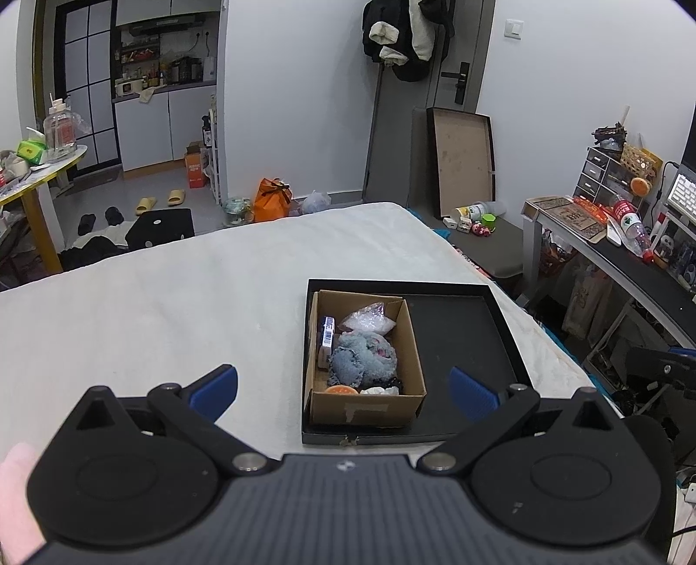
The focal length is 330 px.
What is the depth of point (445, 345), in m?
0.544
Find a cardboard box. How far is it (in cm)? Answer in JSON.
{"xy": [329, 409], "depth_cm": 36.9}
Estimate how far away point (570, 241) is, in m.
0.535
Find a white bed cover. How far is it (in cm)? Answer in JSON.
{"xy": [138, 320], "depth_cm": 51.9}
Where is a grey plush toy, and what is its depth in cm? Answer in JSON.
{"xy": [363, 360], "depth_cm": 43.1}
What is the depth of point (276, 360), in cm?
49.5
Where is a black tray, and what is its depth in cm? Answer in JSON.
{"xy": [460, 326], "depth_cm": 58.3}
